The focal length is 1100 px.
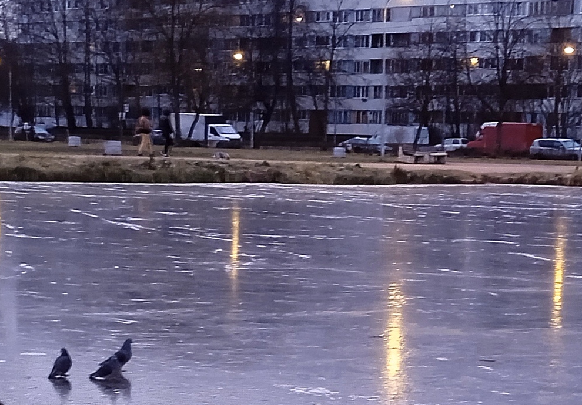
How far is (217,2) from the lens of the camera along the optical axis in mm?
76856

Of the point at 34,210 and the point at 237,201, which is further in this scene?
the point at 237,201

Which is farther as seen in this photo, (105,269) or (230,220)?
(230,220)

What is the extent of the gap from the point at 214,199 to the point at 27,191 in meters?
4.69

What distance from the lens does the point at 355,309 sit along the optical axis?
10678 millimetres

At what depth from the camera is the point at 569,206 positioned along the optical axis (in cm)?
2638

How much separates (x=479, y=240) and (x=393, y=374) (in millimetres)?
9988

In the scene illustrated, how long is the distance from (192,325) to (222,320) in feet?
1.08

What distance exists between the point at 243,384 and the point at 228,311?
298 centimetres

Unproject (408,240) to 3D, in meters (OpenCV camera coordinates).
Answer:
(1.86, 0.60, 17.43)

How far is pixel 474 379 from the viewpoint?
7.74 metres

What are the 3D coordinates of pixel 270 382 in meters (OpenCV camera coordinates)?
(-0.14, 1.24, 7.67)

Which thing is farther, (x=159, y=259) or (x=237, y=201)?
(x=237, y=201)

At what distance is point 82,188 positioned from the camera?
2938 cm

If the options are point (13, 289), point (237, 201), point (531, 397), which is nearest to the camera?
point (531, 397)

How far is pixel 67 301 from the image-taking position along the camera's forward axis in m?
11.0

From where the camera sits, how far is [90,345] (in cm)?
888

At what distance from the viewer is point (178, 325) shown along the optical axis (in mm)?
9832

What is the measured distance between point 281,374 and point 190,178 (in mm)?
24904

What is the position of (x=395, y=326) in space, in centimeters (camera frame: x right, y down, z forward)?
(93, 110, 979)

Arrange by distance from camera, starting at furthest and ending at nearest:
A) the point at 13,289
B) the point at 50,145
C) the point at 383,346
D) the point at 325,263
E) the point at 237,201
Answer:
the point at 50,145
the point at 237,201
the point at 325,263
the point at 13,289
the point at 383,346

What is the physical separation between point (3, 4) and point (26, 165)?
32.7 m

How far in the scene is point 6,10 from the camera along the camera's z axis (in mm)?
66330
